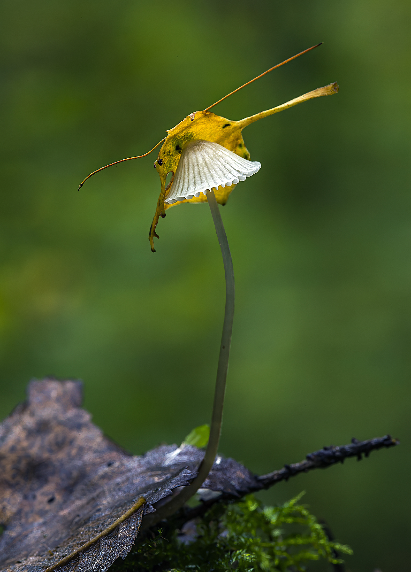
- Report the longest visible dimension of the yellow leaf draped over mushroom at (214, 135).
- 30 mm
- Report the longest visible dimension of the pale mushroom stalk base at (219, 378).
- 42 mm
- The pale mushroom stalk base at (219, 378) is how far from the camera?
- 69 mm
